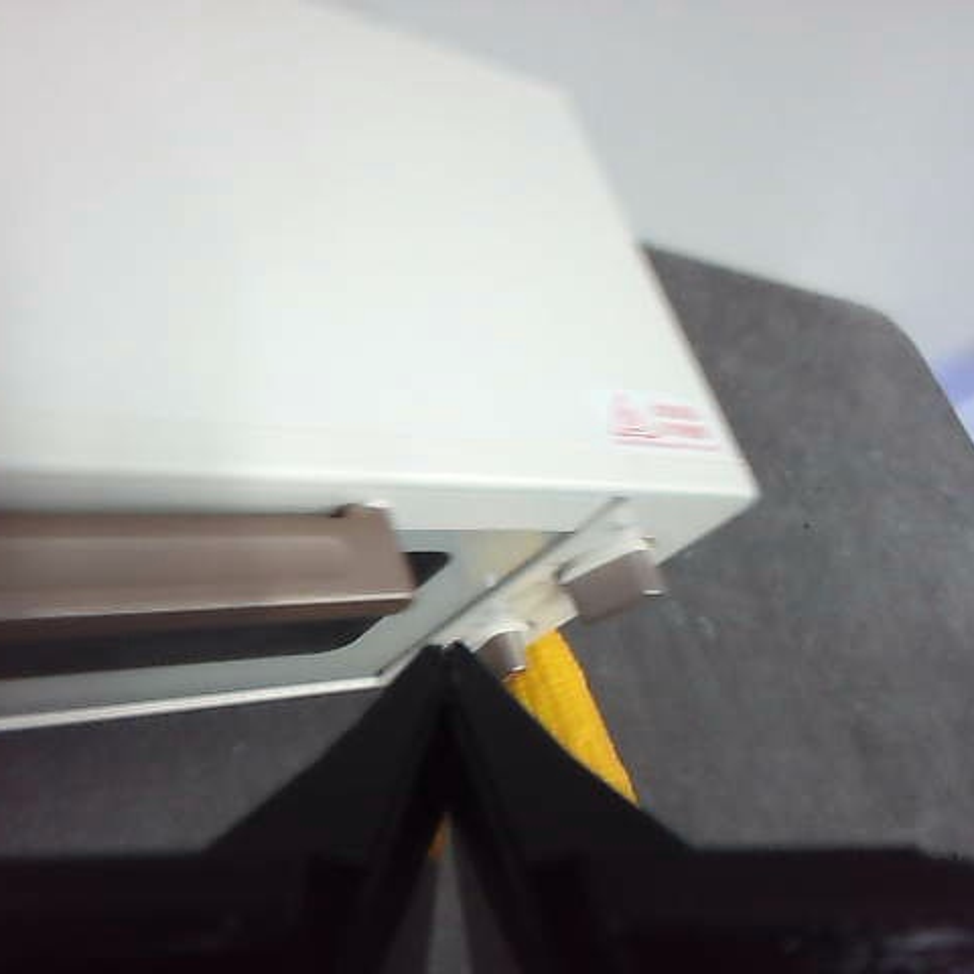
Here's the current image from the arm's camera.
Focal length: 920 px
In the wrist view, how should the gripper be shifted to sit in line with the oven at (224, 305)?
left by 5.5 cm, up by 3.4 cm
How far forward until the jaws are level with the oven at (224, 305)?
12.4 cm
